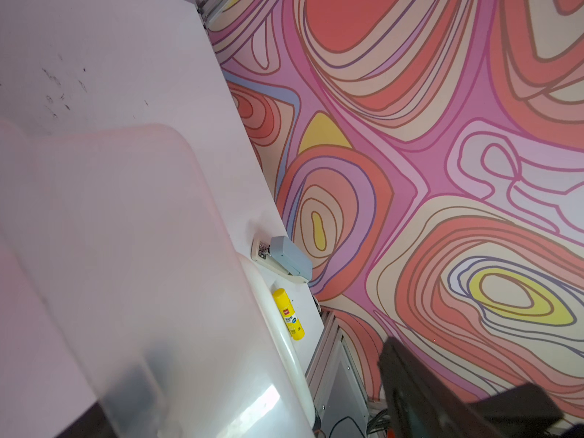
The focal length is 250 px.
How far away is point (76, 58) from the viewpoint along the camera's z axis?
0.263 meters

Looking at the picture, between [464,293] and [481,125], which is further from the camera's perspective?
[464,293]

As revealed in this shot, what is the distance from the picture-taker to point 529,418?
0.518ft

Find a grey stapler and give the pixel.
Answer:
(289, 260)

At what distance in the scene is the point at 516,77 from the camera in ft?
1.218

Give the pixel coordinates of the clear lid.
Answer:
(134, 243)

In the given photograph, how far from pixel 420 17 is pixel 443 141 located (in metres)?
0.183

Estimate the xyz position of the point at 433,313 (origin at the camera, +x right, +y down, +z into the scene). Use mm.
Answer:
(298, 188, 547)

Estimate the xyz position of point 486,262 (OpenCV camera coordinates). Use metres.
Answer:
(0.349, 0.073, 0.470)

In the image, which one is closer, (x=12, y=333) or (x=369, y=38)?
(x=12, y=333)

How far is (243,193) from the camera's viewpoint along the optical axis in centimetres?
46.0

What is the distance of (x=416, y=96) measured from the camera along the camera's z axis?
0.426 m

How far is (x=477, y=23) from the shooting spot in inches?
14.46

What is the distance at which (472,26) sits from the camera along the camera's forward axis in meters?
0.371

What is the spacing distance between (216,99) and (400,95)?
33.0 cm

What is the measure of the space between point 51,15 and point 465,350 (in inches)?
33.15

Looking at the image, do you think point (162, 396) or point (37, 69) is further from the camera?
point (37, 69)

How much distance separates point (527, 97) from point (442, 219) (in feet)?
0.660

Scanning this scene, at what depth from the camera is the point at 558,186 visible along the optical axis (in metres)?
0.396
